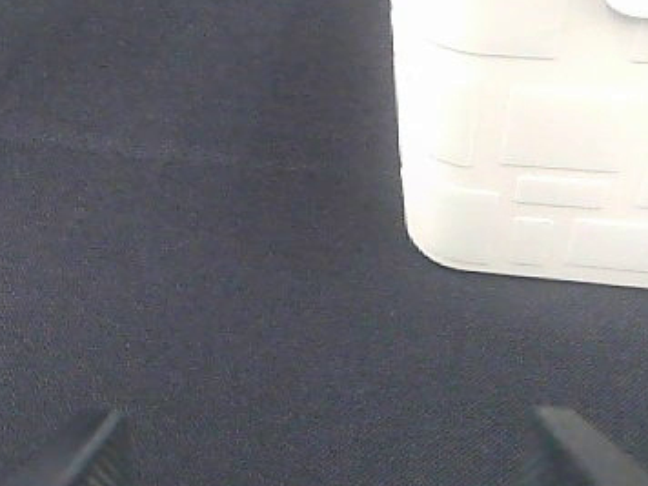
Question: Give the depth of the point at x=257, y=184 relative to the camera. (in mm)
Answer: 495

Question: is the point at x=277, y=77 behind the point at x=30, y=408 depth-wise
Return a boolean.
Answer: true

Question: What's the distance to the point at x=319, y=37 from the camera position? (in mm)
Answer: 573

